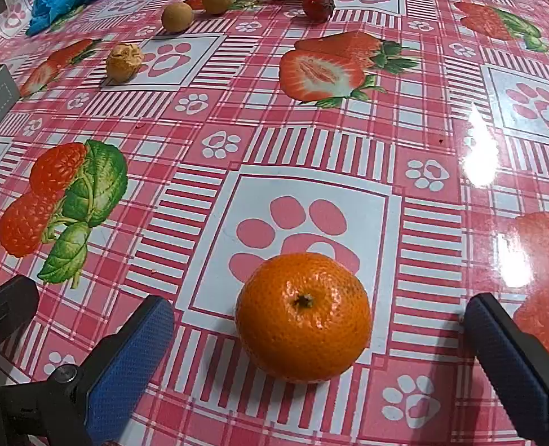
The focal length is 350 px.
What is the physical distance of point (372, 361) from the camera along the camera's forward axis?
104 millimetres

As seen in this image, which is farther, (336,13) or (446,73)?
(336,13)

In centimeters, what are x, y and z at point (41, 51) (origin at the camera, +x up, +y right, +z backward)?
(18.0, -26.4, -28.4)

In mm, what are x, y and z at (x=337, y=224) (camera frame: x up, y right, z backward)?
(-1, 24, -133)

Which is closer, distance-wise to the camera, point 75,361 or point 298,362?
point 298,362

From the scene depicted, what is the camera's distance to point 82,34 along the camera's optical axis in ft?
0.919

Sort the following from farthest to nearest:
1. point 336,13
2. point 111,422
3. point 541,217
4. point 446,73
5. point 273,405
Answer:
point 336,13
point 446,73
point 541,217
point 273,405
point 111,422

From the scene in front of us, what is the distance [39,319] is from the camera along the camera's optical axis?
4.90 inches

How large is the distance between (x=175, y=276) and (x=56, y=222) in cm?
7.8

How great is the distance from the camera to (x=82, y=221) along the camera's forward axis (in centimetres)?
14.9

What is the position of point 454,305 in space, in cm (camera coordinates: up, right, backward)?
(-3.0, 6.3, -10.9)

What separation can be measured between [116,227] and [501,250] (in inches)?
6.45

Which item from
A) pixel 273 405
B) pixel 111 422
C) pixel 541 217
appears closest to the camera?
pixel 111 422

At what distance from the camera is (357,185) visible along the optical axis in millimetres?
141

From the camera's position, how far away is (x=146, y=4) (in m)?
0.292

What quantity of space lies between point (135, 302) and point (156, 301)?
0.026m

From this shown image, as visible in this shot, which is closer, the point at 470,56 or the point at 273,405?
the point at 273,405

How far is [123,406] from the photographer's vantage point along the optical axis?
7.5 cm

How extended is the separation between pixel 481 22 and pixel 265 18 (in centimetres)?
18.3

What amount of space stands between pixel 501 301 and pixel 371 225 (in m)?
0.060

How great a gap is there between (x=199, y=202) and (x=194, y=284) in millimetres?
37

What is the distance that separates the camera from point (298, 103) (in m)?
0.173

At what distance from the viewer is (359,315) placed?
87 millimetres
